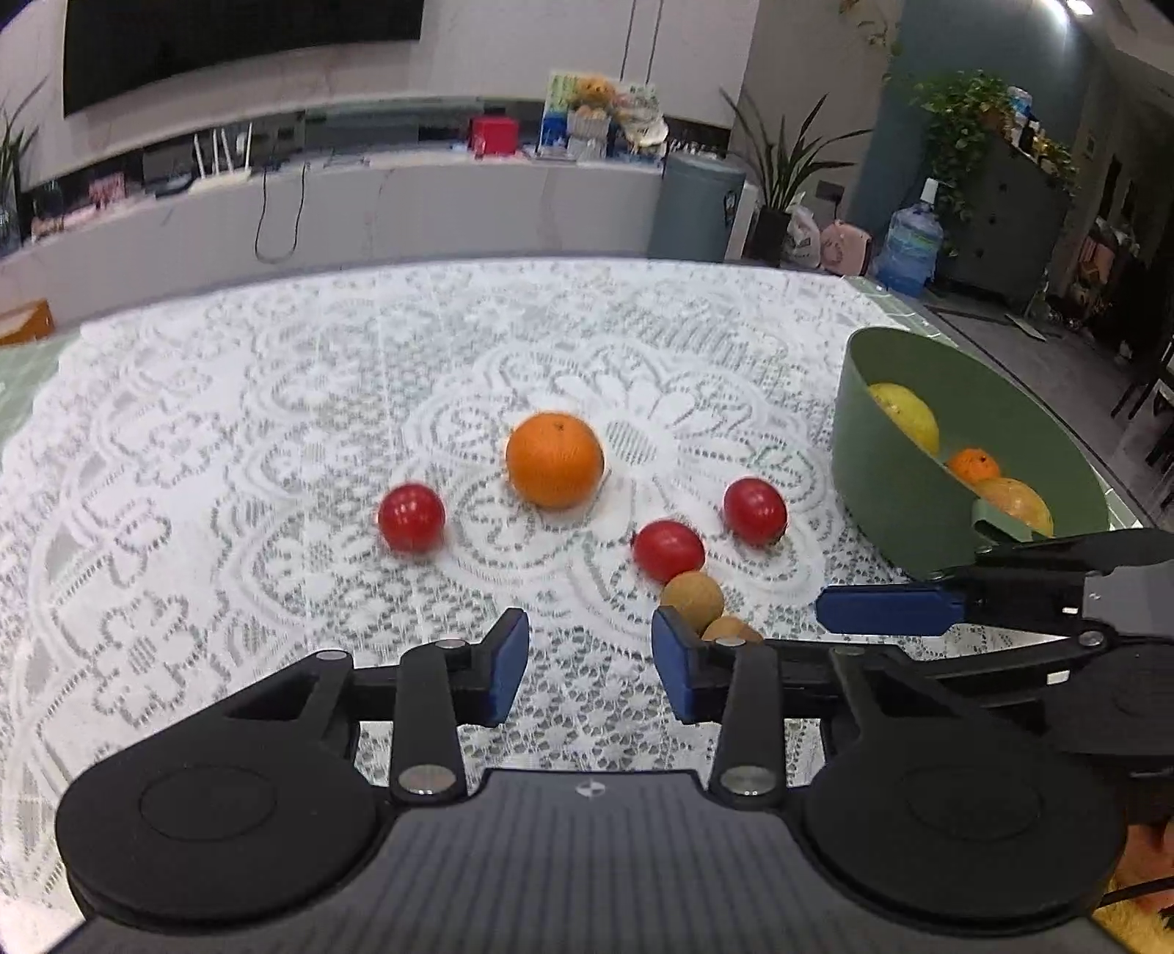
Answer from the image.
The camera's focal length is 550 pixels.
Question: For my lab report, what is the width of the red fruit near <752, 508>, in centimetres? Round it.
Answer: 4 cm.

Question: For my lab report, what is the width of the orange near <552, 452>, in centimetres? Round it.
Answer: 5 cm.

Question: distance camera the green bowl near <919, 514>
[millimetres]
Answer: 227 mm.

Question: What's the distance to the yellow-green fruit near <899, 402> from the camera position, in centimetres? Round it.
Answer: 28 cm.

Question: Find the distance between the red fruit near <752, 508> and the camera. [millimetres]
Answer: 260 mm.

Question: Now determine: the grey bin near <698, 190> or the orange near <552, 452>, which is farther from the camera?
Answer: The grey bin.

